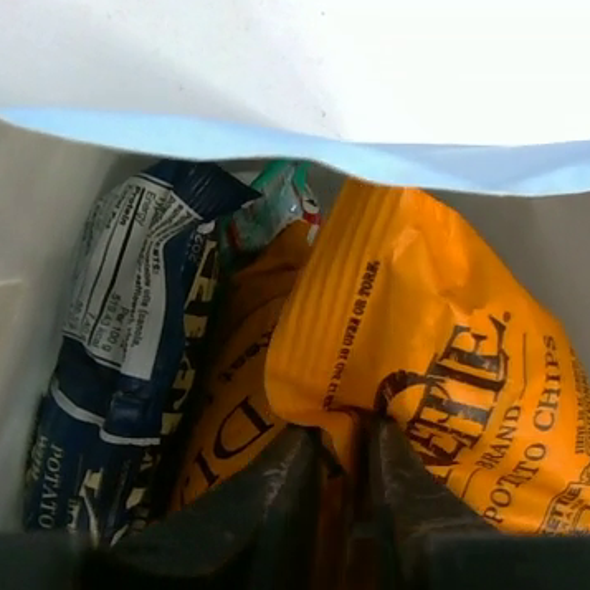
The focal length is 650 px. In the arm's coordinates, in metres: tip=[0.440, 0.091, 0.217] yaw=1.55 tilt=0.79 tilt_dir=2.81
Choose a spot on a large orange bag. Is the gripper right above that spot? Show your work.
Large orange bag: at (463, 369)
Going straight down, the gripper lands at: (344, 431)
Offset right in the picture: about 0.017 m
Offset up in the picture: about 0.018 m
Picture right, in the arm's axes = (cos(yaw), sin(yaw)) = (cos(1.55), sin(1.55)) = (0.021, 1.000)
Picture up, in the arm's axes = (-sin(yaw), cos(yaw)) = (-1.000, 0.021)
Move = offset right * picture right + offset up * picture up = 0.017 * (0.021, 1.000) + 0.018 * (-1.000, 0.021) = (-0.018, 0.017) m
Goal = tip + move = (0.440, 0.091) + (-0.018, 0.017) = (0.422, 0.108) m
Length of the move = sqrt((-0.018)^2 + 0.017^2) = 0.025 m
Lined up (within 0.02 m)? 0.025 >= 0.02, so no
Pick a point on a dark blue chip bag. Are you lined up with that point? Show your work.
Dark blue chip bag: at (116, 337)
Going straight down, the gripper lands at: (344, 431)
Offset right in the picture: about -0.050 m
Offset up in the picture: about 0.020 m
Picture right, in the arm's axes = (cos(yaw), sin(yaw)) = (cos(1.55), sin(1.55)) = (0.021, 1.000)
Picture up, in the arm's axes = (-sin(yaw), cos(yaw)) = (-1.000, 0.021)
Move = offset right * picture right + offset up * picture up = -0.050 * (0.021, 1.000) + 0.020 * (-1.000, 0.021) = (-0.021, -0.050) m
Goal = tip + move = (0.440, 0.091) + (-0.021, -0.050) = (0.419, 0.041) m
Length of the move = sqrt((-0.021)^2 + (-0.050)^2) = 0.054 m
Lined up (within 0.02 m)? 0.054 >= 0.02, so no
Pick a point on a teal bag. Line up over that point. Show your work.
Teal bag: at (283, 189)
Going straight down, the gripper lands at: (344, 431)
Offset right in the picture: about 0.002 m
Offset up in the picture: about 0.064 m
Picture right, in the arm's axes = (cos(yaw), sin(yaw)) = (cos(1.55), sin(1.55)) = (0.021, 1.000)
Picture up, in the arm's axes = (-sin(yaw), cos(yaw)) = (-1.000, 0.021)
Move = offset right * picture right + offset up * picture up = 0.002 * (0.021, 1.000) + 0.064 * (-1.000, 0.021) = (-0.064, 0.003) m
Goal = tip + move = (0.440, 0.091) + (-0.064, 0.003) = (0.376, 0.094) m
Length of the move = sqrt((-0.064)^2 + 0.003^2) = 0.064 m
Lined up to begin with (within 0.02 m)? 0.064 >= 0.02, so no
